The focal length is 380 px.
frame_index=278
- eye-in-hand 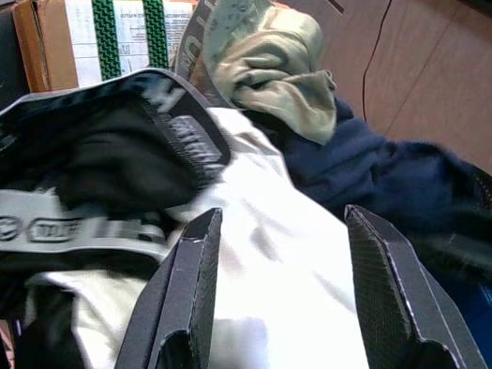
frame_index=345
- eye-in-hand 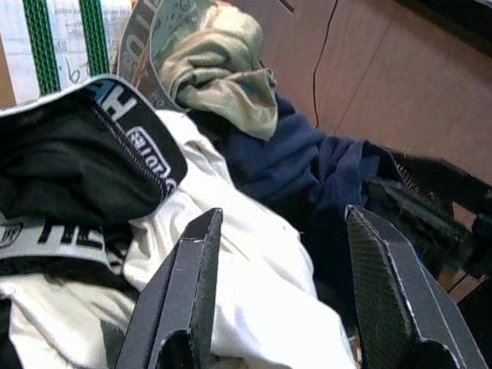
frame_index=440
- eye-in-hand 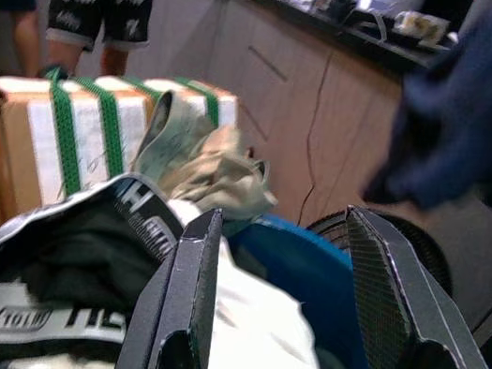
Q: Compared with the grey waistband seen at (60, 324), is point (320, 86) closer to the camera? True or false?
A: False.
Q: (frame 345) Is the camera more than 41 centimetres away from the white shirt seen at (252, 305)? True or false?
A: False.
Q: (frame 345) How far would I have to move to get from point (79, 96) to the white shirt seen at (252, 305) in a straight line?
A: 14.1 centimetres.
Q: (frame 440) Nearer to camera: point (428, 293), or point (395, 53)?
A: Point (428, 293).
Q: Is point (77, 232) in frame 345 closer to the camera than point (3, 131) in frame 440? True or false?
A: True.
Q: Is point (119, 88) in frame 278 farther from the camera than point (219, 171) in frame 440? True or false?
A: False.
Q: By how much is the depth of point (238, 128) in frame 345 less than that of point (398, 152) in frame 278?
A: 4.1 centimetres.
